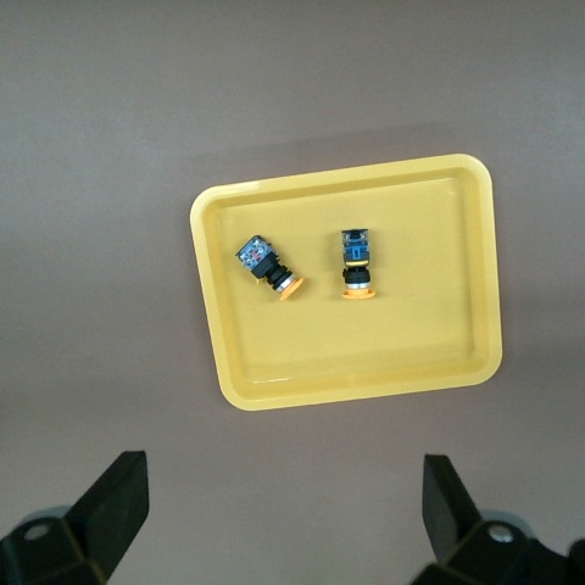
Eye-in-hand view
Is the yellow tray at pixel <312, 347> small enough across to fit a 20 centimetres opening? no
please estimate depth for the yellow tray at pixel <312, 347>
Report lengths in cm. It's about 57.4 centimetres away.
